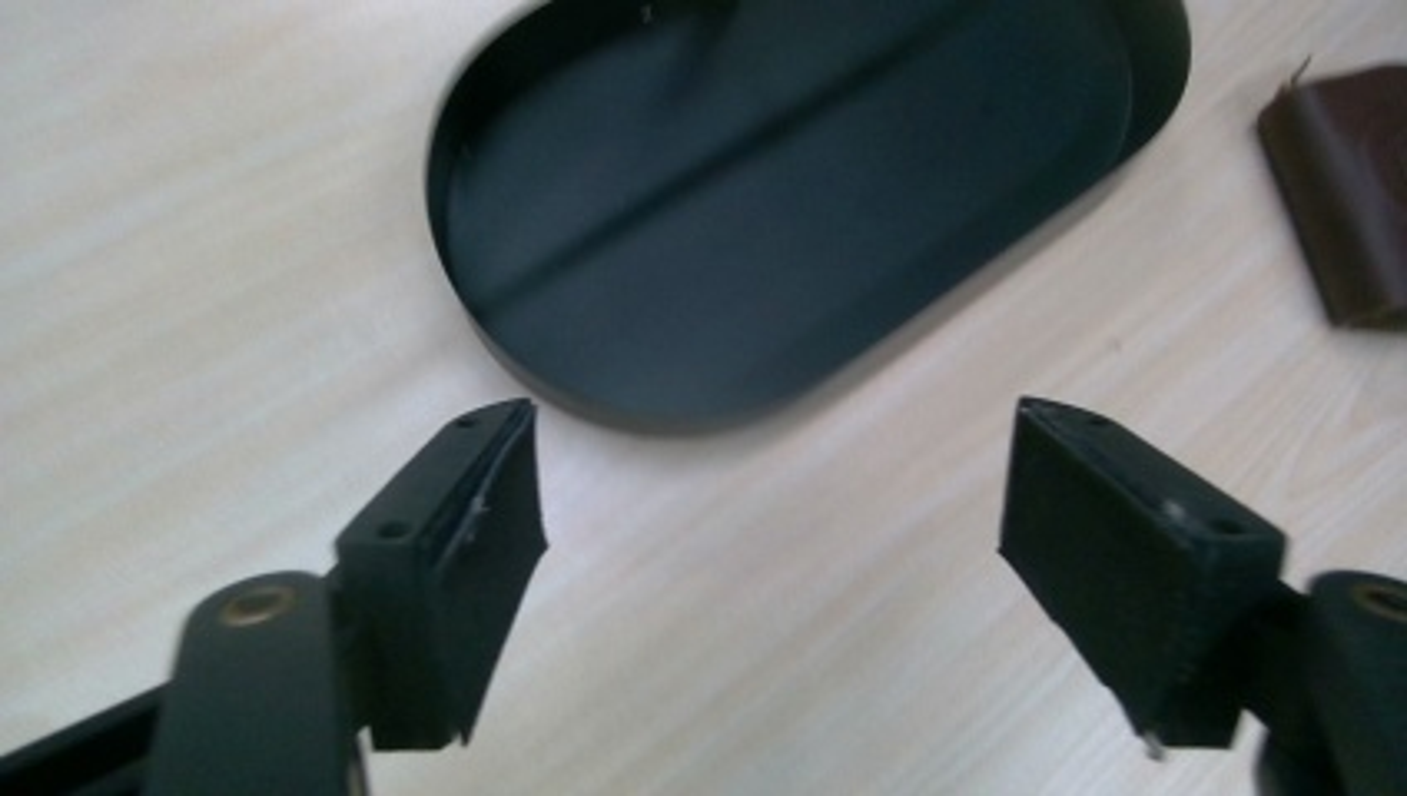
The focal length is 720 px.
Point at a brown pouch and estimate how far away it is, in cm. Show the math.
Position in the image: (1332, 124)
Edge pixels: (1332, 81), (1332, 320)
Size in pixels = 320 - 81 = 239 px
Real size ≈ 9.3 cm
Depth = focal length · real size / size in pixels = 720 · 9.3 / 239 = 28.0 cm
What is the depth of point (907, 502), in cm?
23.7
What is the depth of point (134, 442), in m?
0.208
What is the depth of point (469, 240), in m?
0.236
